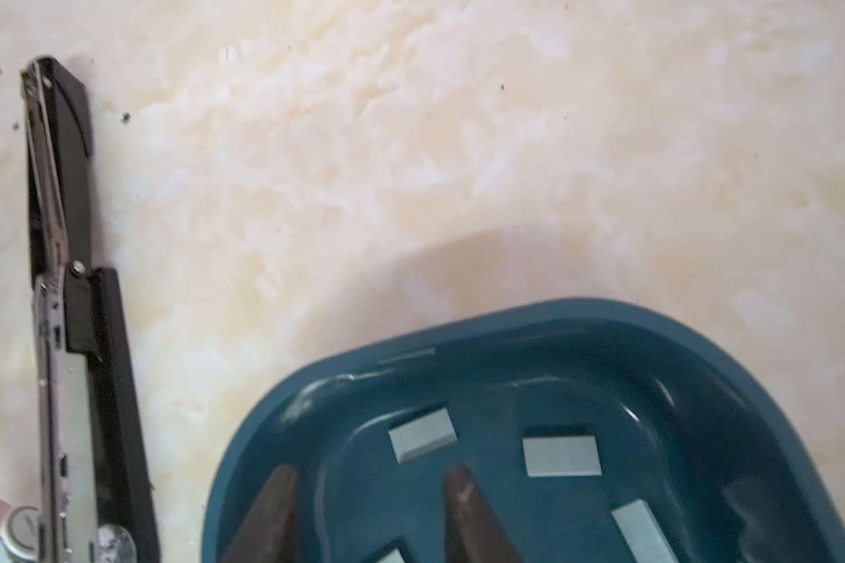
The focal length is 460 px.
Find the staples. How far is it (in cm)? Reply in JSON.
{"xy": [421, 432], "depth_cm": 19.1}
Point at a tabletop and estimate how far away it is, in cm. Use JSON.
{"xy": [496, 65], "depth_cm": 24.0}
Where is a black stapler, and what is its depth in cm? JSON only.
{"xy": [117, 386], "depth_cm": 22.7}
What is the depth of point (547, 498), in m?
0.174
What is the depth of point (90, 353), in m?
0.226
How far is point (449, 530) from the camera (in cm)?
8.5
